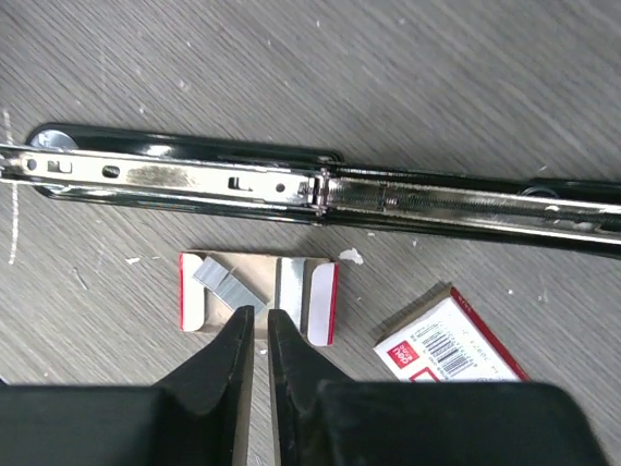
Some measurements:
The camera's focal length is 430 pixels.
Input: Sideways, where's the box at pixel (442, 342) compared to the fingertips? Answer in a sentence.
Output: Taken left-right from the claw, the box at pixel (442, 342) is located 7.6 centimeters to the right.
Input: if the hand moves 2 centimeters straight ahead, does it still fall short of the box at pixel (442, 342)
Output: no
